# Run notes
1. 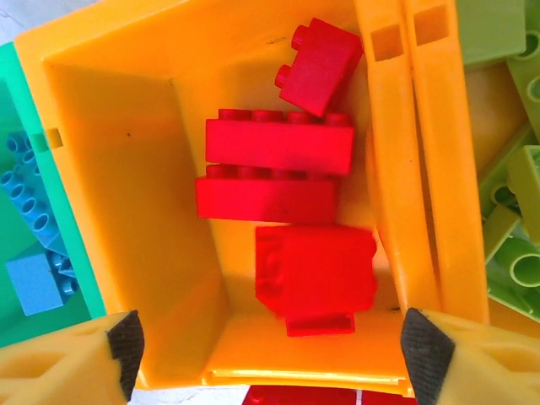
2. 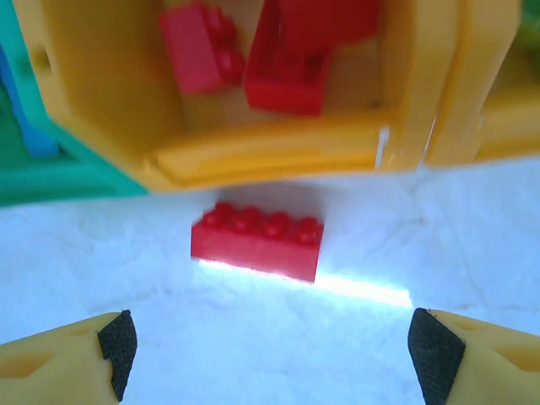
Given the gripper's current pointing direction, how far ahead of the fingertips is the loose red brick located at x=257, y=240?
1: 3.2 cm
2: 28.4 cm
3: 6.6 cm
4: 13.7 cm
3
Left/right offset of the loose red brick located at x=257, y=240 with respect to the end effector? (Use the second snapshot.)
0.6 cm left
